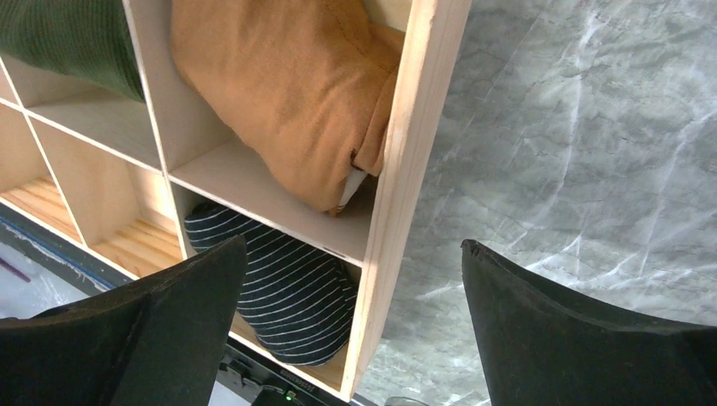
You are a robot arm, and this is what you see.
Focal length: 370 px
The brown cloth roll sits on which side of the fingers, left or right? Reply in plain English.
The brown cloth roll? left.
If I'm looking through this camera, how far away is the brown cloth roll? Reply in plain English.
About 123 mm from the camera.
